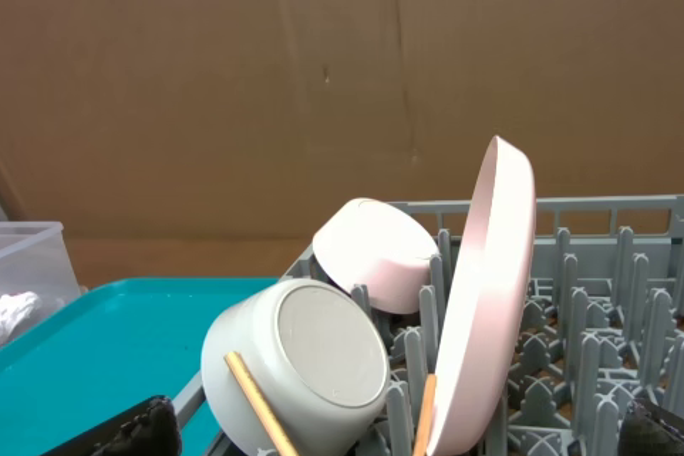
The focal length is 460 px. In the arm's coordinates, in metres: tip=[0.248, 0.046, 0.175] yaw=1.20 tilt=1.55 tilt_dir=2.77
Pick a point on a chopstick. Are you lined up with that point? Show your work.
Chopstick: at (285, 448)
Going straight down, the gripper lands: below the picture
Gap right in the picture ≈ -0.062 m
Gap up in the picture ≈ 0.083 m
Picture right, in the arm's axes = (cos(yaw), sin(yaw)) = (cos(1.20), sin(1.20)) = (0.362, 0.932)
Picture up, in the arm's axes = (-sin(yaw), cos(yaw)) = (-0.932, 0.362)
Move = gap right × picture right + gap up × picture up = -0.062 × (0.362, 0.932) + 0.083 × (-0.932, 0.362) = (-0.100, -0.028) m
New position = tip + move = (0.248, 0.046) + (-0.100, -0.028) = (0.148, 0.018) m
Length of the move = √((-0.100)² + (-0.028)²) = 0.104 m
Lined up (within 0.02 m)? 0.104 ≥ 0.02, so no
